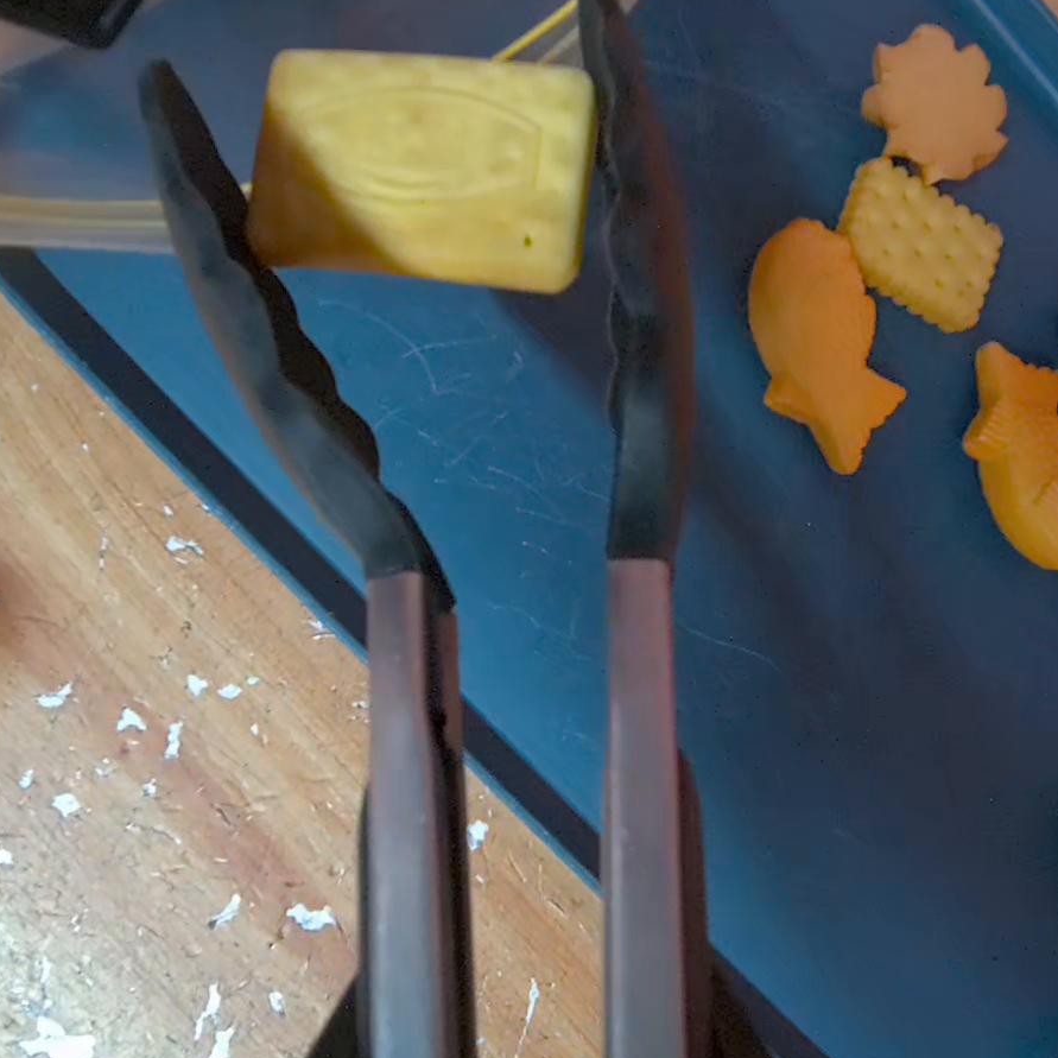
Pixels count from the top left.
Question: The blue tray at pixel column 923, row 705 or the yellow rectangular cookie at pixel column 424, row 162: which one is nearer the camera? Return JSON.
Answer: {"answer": "yellow rectangular cookie"}

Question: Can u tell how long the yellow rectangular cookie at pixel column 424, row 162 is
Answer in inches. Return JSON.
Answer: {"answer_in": 1.8}

